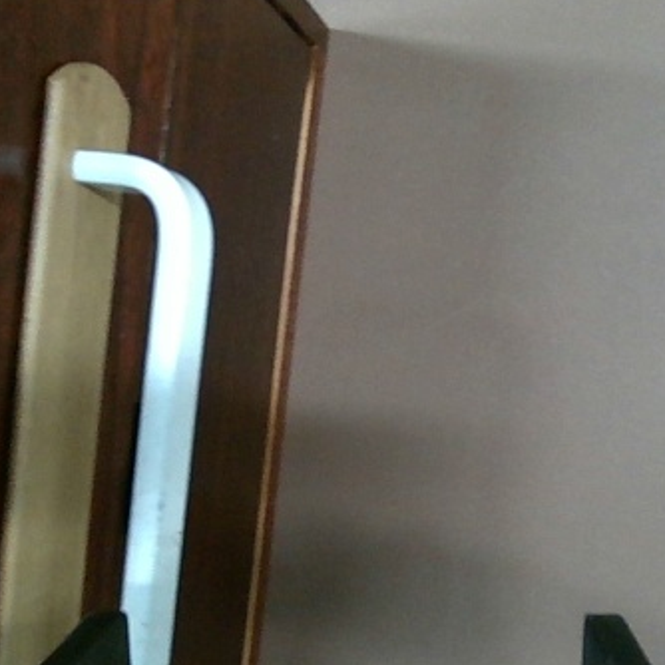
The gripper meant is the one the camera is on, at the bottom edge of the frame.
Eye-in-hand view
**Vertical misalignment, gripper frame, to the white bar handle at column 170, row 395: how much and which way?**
up: 54 mm

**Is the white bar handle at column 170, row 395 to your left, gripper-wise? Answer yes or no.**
yes

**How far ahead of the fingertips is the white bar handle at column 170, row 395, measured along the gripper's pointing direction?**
14 mm

